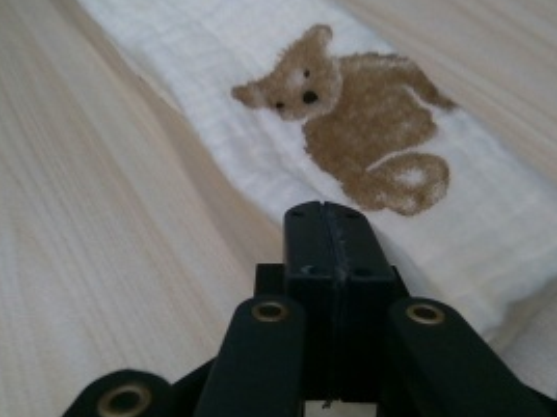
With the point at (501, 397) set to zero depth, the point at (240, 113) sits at 3.6 inches.
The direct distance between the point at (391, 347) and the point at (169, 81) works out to 5.0 inches.
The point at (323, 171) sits 4.7 inches from the camera.
